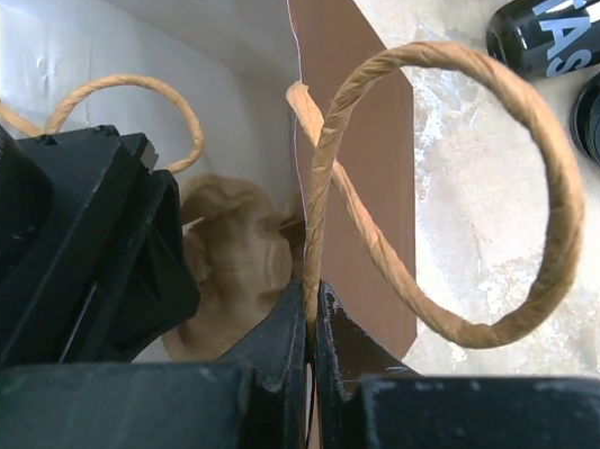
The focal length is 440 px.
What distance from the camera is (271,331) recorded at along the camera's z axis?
0.318 feet

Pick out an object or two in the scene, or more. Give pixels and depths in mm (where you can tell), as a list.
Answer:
- twine handle (510,95)
- coffee cup (572,10): 318 mm

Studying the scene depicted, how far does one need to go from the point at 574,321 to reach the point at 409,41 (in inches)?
11.60

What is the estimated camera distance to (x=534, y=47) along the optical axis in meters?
0.333

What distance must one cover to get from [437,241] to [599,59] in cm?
19.2

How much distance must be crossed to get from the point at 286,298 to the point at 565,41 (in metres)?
0.327

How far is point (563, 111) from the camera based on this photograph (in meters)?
0.388

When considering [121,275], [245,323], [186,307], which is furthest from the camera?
[245,323]

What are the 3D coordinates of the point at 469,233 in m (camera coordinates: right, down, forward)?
(0.154, 0.008, 0.395)

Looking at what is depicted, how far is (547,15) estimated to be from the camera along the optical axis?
0.324m

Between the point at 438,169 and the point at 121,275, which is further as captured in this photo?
the point at 438,169

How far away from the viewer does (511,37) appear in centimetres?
34.1

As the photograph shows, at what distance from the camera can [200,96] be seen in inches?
15.78

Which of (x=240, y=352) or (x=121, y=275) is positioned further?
(x=121, y=275)

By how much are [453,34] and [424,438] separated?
430 millimetres

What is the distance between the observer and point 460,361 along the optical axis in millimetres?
396

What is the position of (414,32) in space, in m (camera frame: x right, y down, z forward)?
(0.104, -0.174, 0.399)

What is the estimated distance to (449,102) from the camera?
1.300 ft
